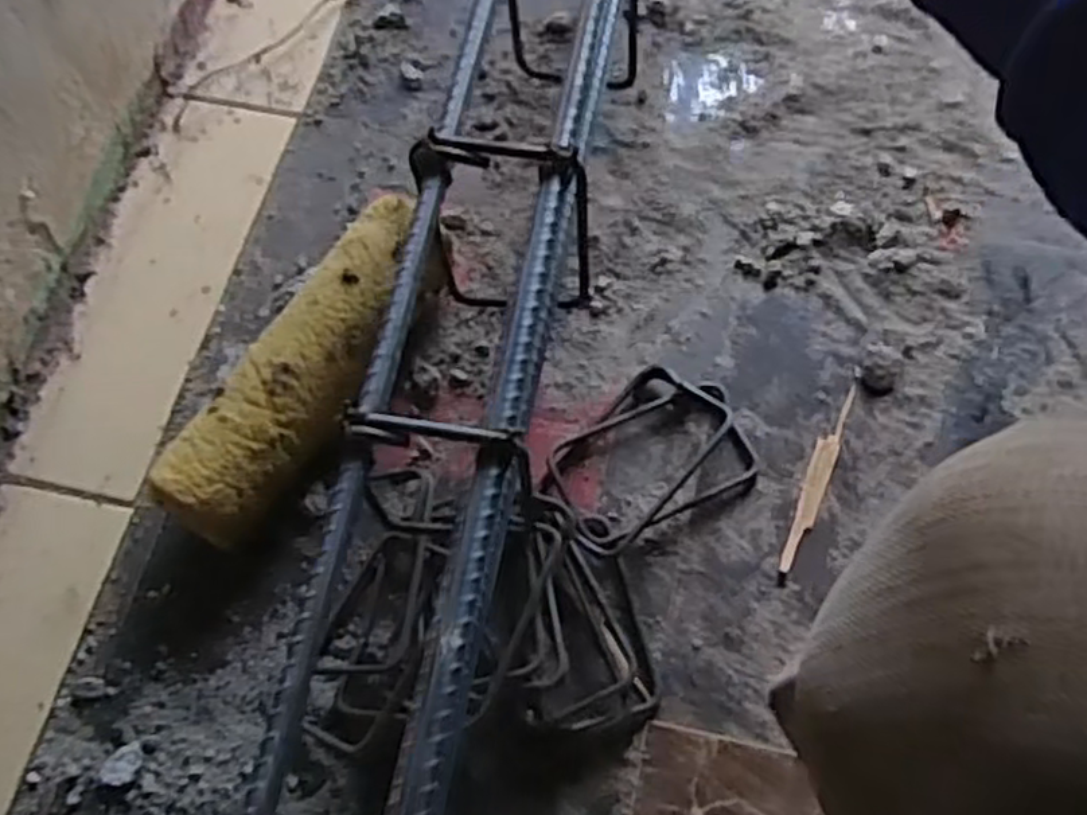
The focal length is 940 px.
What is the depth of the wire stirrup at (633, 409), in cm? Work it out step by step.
Endpoints: (578, 534), (729, 401)
Real size ~ 11.7 cm
Size in pixels = sqrt((729 - 578)**2 + (534 - 401)**2) = 201 px
Distance from the camera = focal length * real size / size in pixels = 940 * 11.7 / 201 = 54.7 cm
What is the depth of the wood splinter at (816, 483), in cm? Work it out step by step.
Endpoints: (853, 381), (782, 584)
Real size ~ 12.7 cm
Size in pixels = sqrt((853 - 782)**2 + (584 - 381)**2) = 215 px
Distance from the camera = focal length * real size / size in pixels = 940 * 12.7 / 215 = 55.5 cm
